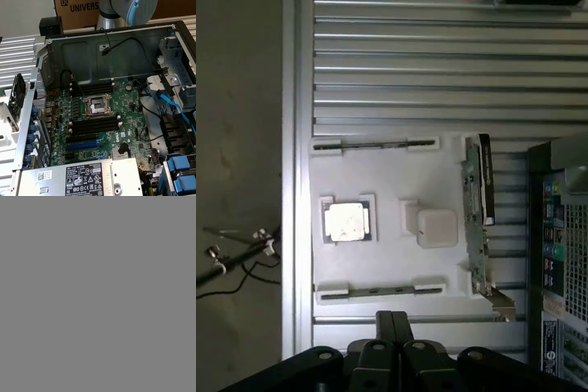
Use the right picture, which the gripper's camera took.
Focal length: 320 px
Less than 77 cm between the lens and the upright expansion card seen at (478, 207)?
Yes.
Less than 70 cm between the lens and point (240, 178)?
No.
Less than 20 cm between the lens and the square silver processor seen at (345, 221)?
No.
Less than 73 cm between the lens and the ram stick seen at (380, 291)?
Yes.
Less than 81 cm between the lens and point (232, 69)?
No.
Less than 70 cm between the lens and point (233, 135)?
No.
